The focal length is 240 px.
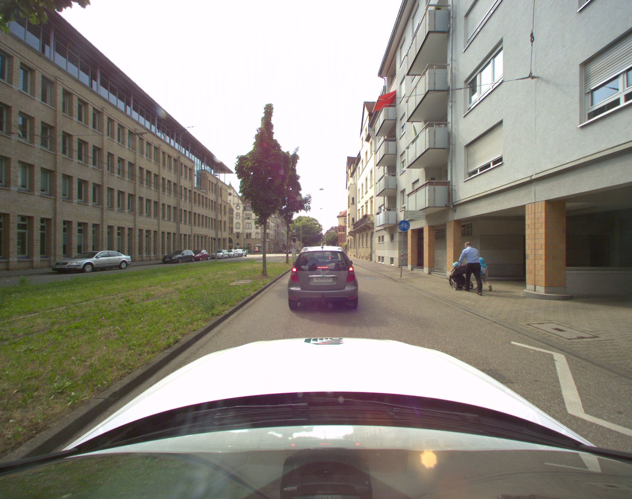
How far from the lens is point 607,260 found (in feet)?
37.8

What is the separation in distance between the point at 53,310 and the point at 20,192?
696 inches

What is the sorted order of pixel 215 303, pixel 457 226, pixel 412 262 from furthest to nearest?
pixel 412 262
pixel 457 226
pixel 215 303

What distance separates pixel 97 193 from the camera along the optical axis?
843 inches

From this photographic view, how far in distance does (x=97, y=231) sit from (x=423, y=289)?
88.5ft

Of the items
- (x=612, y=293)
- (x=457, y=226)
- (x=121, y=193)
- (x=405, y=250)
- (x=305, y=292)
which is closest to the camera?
(x=305, y=292)

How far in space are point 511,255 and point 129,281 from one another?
58.5 ft

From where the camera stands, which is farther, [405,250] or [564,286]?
[405,250]

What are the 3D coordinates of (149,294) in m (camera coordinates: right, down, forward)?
(-5.35, 1.44, 7.40)

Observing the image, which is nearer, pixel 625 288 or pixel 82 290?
pixel 625 288

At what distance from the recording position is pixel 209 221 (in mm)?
42661

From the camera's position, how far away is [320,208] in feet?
147

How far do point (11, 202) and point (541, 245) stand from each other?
2751 centimetres

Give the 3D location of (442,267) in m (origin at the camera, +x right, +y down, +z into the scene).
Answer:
(7.62, 1.20, 14.78)

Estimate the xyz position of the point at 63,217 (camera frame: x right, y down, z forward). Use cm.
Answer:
(-1979, -234, 1820)

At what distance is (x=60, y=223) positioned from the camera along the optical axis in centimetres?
1784

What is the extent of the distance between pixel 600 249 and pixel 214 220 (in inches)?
1889

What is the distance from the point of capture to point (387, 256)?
2190 cm

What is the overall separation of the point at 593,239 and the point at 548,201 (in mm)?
8391

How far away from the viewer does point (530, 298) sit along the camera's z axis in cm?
679

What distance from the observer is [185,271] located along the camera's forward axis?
15.2 metres

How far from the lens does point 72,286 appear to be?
8.95m

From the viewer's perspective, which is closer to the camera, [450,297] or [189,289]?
[450,297]
